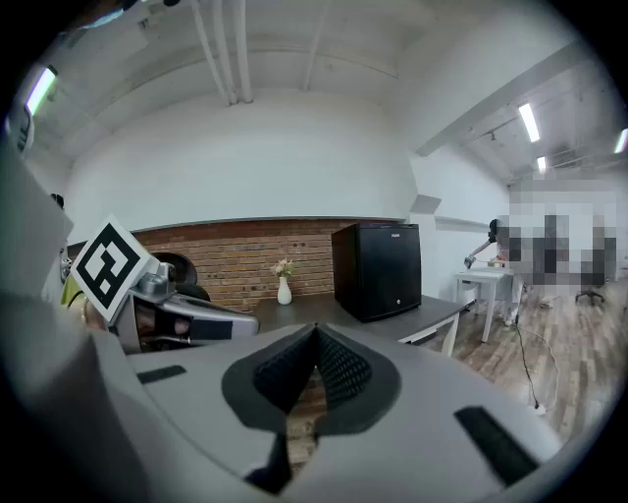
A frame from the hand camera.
(1) Can you measure point (x=319, y=166) to the fridge at pixel (x=382, y=268)? Roughly is fine.
Solution: Roughly 1.1 metres
(2) Tell me how far into the scene point (x=222, y=297) sits, measured from the camera. Roughly is fine.
Solution: Roughly 1.2 metres
(3) Depth to the fridge at pixel (x=382, y=268), please. Roughly is fine.
Solution: Roughly 0.7 metres
(4) Need depth of point (x=262, y=229) from the camera. Roughly is fine.
Solution: Roughly 1.3 metres
(5) Let me know the depth of point (x=291, y=300). Roughly is fine.
Solution: Roughly 1.2 metres
(6) Camera distance of point (x=319, y=166)? Roughly is fine.
Solution: Roughly 1.3 metres
(7) which one is more distant point (x=224, y=160) or point (x=404, y=150)
Solution: Point (x=404, y=150)
(8) Tell me the distance from the viewpoint to point (x=294, y=228). Roughly is fine.
Solution: Roughly 1.4 metres
